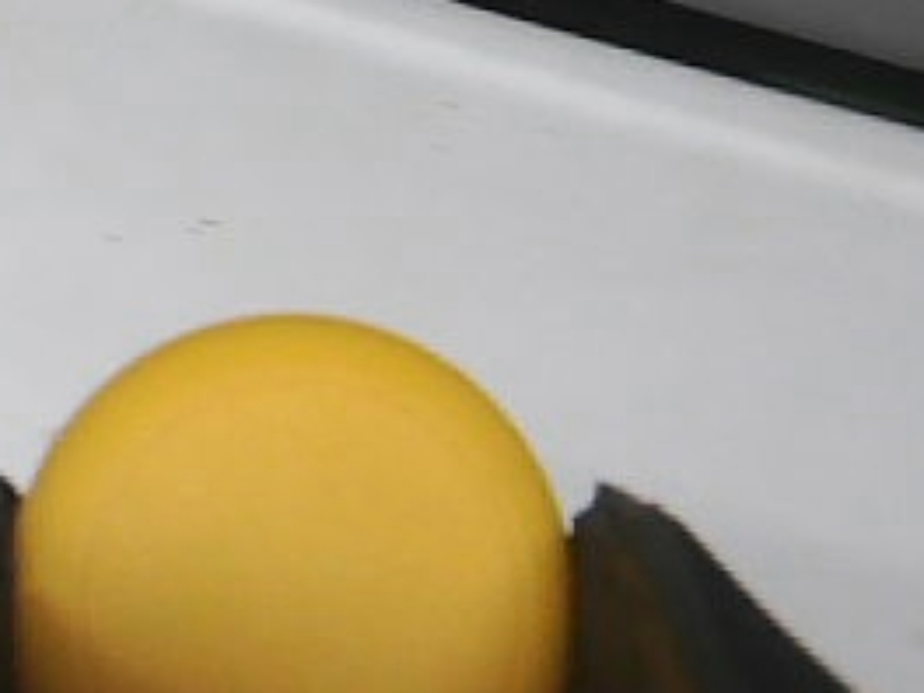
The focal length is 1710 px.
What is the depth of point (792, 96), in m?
0.40
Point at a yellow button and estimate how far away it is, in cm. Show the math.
Pixel: (295, 565)
Edges: (15, 619), (568, 619)
Span in the image = 568 - 15 = 553 px
Real span ≈ 3.6 cm
Distance = focal length · real span / span in the image = 1710 · 3.6 / 553 = 11.1 cm
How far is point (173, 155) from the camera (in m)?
0.36
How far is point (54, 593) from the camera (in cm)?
11.1
